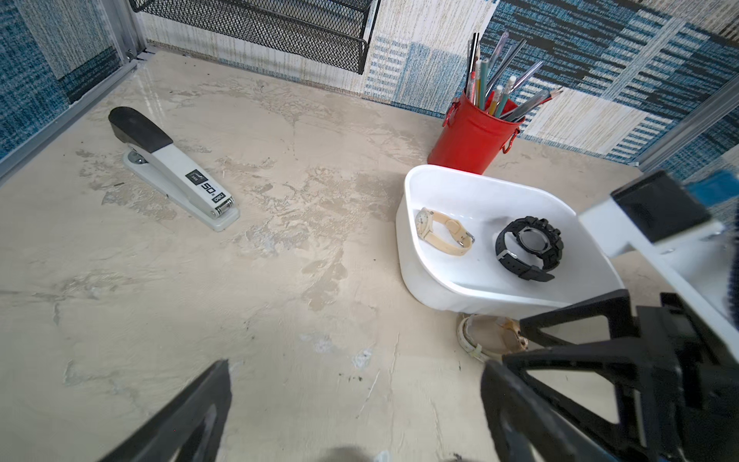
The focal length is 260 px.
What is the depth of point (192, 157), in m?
0.320
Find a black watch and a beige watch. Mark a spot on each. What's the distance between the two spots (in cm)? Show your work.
Black watch: pixel (547, 252), depth ≈ 33.3 cm
Beige watch: pixel (427, 215), depth ≈ 32.8 cm
Gap in the image plane ≈ 16.4 cm
Depth gap = 33.3 - 32.8 = 0.5 cm
Distance = sqrt(gap in the image plane^2 + depth gap^2) = sqrt(16.4^2 + 0.5^2) = 16.4 cm
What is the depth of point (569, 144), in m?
0.636
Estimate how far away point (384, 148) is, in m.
0.434
